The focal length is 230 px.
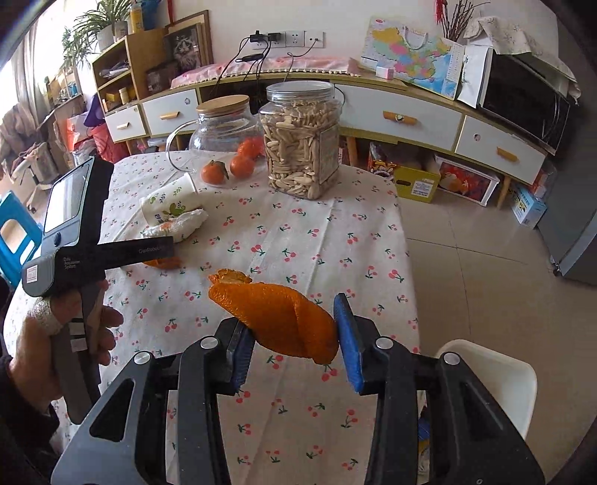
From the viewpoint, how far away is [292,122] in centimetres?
23.7

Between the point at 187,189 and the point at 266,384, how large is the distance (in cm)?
23.5

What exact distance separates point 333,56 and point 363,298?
885 millimetres

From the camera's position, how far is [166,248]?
7.80 inches

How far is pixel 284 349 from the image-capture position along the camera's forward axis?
97 mm

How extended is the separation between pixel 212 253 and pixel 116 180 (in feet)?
1.251

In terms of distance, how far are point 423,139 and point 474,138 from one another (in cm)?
21.6

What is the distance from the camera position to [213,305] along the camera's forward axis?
211mm

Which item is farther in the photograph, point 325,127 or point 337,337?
point 325,127

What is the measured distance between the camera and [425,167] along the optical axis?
851 millimetres

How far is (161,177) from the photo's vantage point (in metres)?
0.368

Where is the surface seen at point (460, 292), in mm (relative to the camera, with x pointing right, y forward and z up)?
(469, 538, -142)

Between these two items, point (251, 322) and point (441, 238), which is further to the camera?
point (441, 238)

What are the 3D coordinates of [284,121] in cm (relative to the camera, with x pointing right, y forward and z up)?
(-1.7, 24.5, 14.4)

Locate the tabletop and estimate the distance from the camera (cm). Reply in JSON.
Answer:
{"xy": [299, 239], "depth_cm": 26.4}

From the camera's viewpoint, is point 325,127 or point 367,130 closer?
point 325,127

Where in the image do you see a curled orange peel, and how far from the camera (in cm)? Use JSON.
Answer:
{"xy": [276, 321], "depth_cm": 9.4}

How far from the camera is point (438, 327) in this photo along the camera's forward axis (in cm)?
48.2

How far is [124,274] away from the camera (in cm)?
23.5
